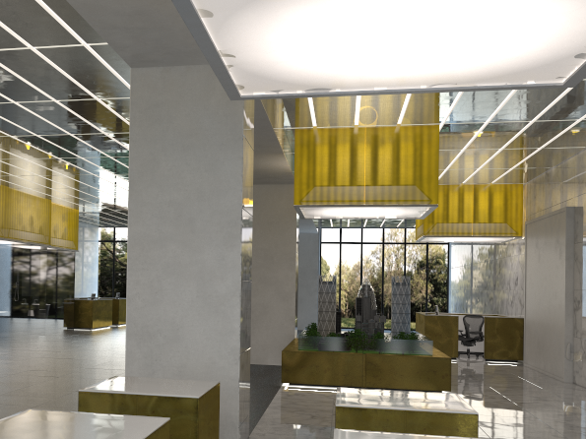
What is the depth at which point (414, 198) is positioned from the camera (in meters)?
19.4

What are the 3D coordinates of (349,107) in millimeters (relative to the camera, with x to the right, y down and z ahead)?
(1051, -2205, 17534)

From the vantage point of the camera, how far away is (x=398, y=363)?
19.5m

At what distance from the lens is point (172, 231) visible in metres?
11.7

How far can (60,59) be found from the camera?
13.3 metres

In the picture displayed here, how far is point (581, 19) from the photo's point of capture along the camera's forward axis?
6.39 m

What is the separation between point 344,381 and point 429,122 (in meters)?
5.97

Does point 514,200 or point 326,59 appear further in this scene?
point 514,200

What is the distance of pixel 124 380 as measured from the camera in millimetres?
9550

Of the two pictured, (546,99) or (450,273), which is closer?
(546,99)

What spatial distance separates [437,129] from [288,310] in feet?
26.3

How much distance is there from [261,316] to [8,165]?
9.00 m

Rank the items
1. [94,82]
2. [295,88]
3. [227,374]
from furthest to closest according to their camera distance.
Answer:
[94,82]
[227,374]
[295,88]

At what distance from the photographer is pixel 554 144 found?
73.1ft

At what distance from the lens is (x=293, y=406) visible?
1648 cm

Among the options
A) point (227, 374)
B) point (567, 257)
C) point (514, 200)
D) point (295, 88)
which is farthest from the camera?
point (514, 200)

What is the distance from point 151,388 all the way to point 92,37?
226 inches

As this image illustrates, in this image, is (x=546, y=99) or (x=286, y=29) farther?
(x=546, y=99)

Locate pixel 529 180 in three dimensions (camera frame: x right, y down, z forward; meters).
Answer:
(7.31, -1.18, 29.28)

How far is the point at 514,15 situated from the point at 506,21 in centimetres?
13

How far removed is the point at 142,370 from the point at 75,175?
17.0m

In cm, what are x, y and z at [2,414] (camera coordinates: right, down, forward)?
(-487, 331, 1348)

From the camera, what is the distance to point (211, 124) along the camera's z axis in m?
11.8
